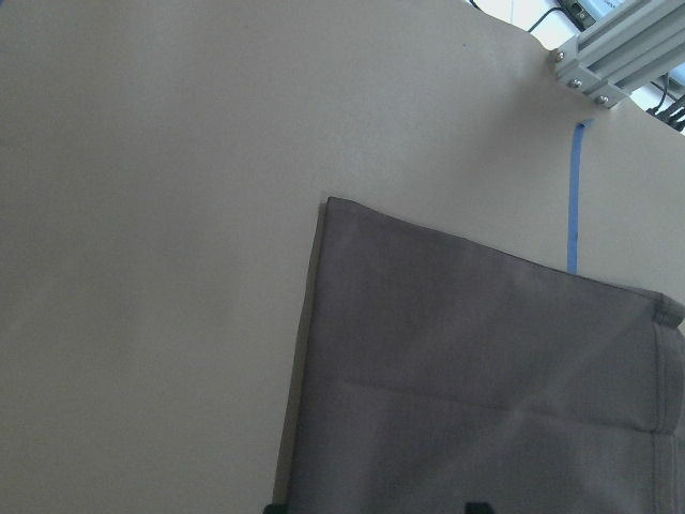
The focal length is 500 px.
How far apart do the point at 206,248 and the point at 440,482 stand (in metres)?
0.188

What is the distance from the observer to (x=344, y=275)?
294 millimetres

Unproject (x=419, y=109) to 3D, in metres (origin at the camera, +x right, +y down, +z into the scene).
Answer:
(0.054, -0.106, 0.352)

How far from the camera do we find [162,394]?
24.0 cm

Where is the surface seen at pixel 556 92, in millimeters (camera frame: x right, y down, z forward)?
(179, -141, 419)

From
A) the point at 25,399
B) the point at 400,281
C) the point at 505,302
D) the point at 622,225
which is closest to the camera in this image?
the point at 25,399

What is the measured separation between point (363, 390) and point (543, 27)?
1.775 feet

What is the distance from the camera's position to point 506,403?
1.059ft

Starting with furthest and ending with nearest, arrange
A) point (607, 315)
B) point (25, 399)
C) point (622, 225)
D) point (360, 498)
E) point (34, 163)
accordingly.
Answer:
point (622, 225)
point (607, 315)
point (360, 498)
point (34, 163)
point (25, 399)

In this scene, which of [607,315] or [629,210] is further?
[629,210]

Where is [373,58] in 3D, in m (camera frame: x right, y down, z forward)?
(0.021, -0.140, 0.345)

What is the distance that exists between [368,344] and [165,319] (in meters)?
0.113

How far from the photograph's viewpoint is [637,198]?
0.437 metres

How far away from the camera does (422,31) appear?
0.372 metres

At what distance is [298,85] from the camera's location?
0.314 m

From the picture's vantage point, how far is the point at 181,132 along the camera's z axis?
0.275 m

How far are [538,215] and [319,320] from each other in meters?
0.201

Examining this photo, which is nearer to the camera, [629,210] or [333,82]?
[333,82]

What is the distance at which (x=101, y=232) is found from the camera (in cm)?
24.5

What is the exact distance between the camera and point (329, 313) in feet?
0.931

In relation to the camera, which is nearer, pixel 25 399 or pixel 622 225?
pixel 25 399

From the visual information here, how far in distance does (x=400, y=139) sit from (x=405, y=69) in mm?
57

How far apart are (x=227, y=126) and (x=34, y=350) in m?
0.152
